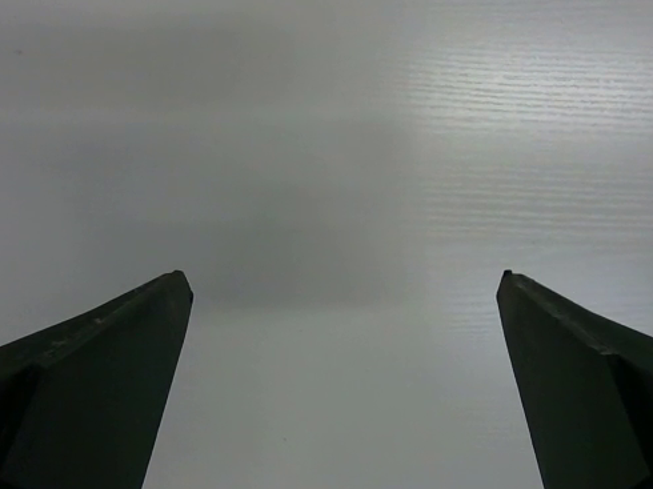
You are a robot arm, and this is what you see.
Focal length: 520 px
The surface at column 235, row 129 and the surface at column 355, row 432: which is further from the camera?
The surface at column 355, row 432 is the farther one.
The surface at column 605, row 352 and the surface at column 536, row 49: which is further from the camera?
The surface at column 536, row 49 is the farther one.
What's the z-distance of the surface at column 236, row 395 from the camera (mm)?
Somewhere near 301 mm.
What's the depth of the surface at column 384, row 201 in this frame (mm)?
That's 264 mm.
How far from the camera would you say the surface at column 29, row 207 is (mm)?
About 274 mm from the camera.
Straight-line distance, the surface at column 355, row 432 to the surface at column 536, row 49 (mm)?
It's about 227 mm.
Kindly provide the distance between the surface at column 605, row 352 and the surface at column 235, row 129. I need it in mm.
Estimated: 210 mm.
